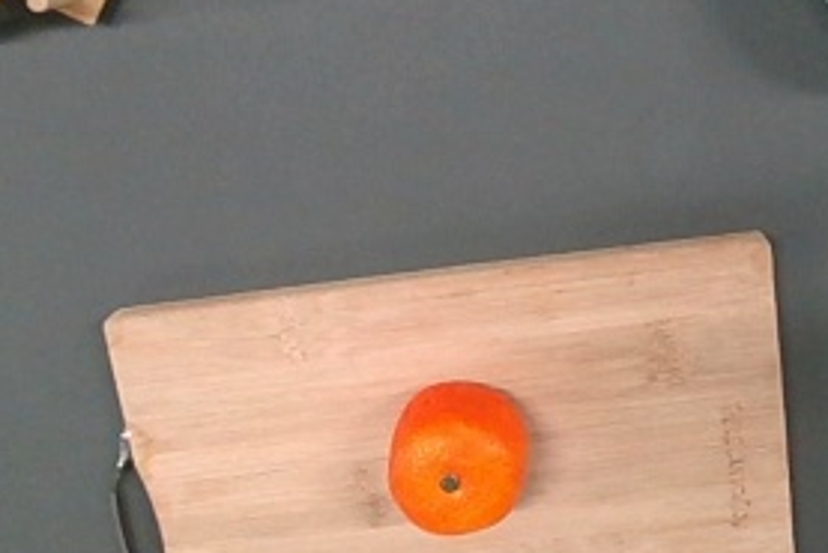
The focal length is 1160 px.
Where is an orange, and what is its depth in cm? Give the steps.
Position in the image: (458, 455)
Edge pixels: (458, 381), (458, 533)
Size in pixels = 533 − 381 = 152 px
True size ≈ 7.2 cm
Distance from the camera = focal length × true size / size in pixels = 1160 × 7.2 / 152 = 54.9 cm
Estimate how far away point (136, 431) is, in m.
0.583
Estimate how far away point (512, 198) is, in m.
0.569
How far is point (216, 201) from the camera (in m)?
0.568
